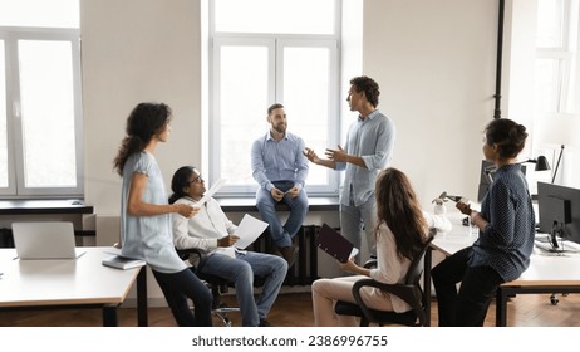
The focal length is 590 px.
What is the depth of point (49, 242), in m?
3.03
